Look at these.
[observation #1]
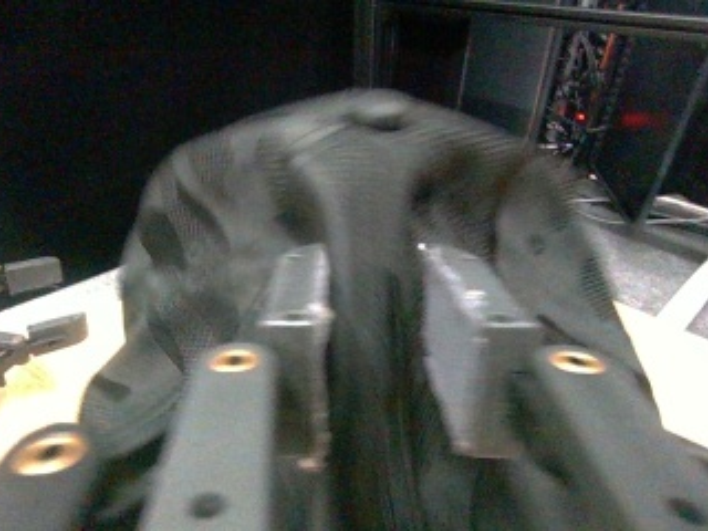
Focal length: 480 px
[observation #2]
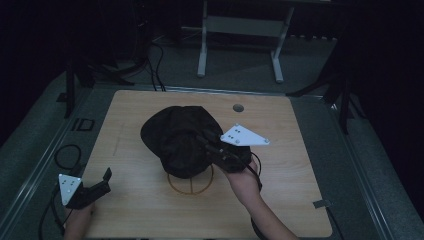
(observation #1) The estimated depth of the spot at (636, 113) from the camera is 171 cm.
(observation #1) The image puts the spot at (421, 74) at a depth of 149 cm.
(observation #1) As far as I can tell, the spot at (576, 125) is 194 cm from the camera.
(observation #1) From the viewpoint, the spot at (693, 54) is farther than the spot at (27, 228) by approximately 41 cm.
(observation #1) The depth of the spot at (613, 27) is 96 cm.
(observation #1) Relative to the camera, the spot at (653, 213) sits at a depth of 196 cm.
